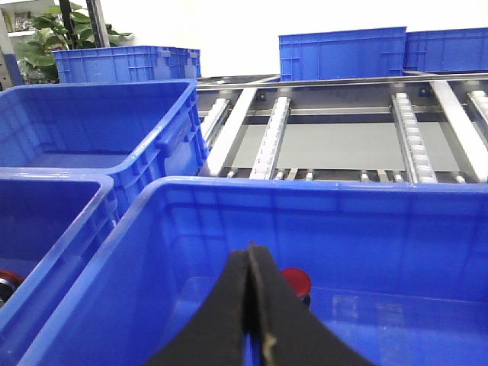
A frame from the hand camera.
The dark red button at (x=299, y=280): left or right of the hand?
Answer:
right
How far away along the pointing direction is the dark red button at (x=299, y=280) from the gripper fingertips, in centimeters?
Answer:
23.8
